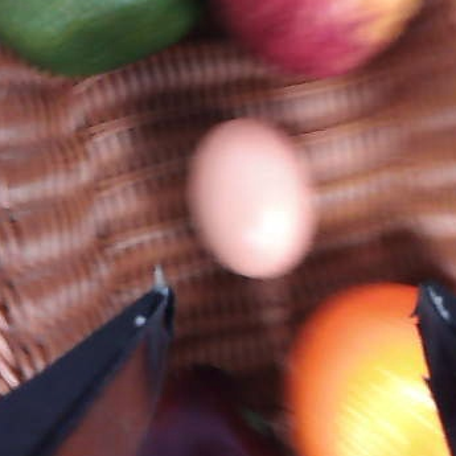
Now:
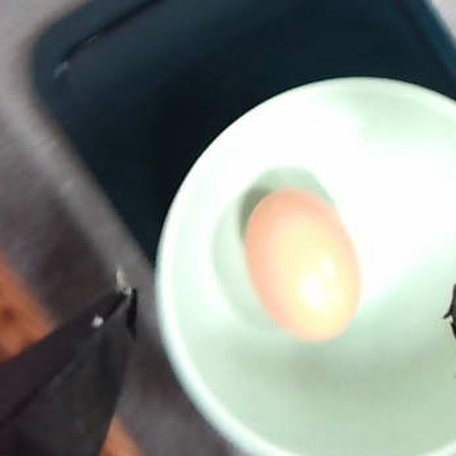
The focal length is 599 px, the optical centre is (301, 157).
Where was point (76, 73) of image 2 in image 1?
out of view
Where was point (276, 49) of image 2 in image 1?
out of view
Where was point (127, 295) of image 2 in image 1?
on the gripper
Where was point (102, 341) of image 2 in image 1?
on the gripper
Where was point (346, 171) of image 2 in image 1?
out of view
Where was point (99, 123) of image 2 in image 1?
out of view
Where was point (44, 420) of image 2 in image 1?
on the gripper
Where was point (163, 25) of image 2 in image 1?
out of view
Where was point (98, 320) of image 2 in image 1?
on the gripper
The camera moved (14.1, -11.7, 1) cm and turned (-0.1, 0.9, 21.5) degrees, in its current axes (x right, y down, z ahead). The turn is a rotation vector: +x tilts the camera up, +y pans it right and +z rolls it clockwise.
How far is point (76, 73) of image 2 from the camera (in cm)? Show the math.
Match in image 1: out of view, so can't triangulate
Depth: about 25.8 cm
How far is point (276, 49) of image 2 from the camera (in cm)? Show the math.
Match in image 1: out of view, so can't triangulate
Depth: about 26.3 cm
